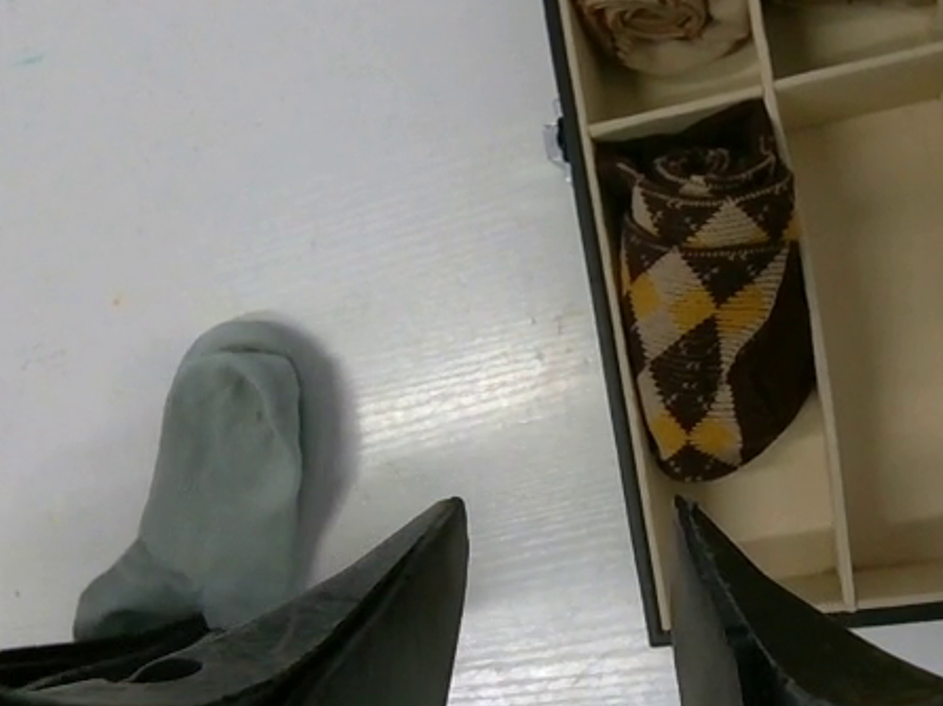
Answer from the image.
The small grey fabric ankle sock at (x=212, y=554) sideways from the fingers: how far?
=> Left by 161 millimeters.
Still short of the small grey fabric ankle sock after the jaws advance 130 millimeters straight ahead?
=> No.
